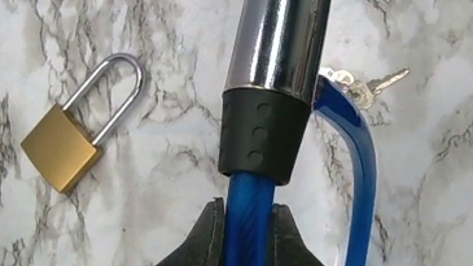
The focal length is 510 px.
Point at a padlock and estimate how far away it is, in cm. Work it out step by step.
Pixel: (60, 148)
Opposite edges: (40, 171), (139, 62)
Apparent span = √((139 - 40)² + (171 - 62)²) = 147 px
Actual span ≈ 11.4 cm
Depth = focal length × actual span / apparent span = 510 × 11.4 / 147 = 39.6 cm
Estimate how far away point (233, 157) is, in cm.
12.8
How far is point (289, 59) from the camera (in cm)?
13.1
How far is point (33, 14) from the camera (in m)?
0.431
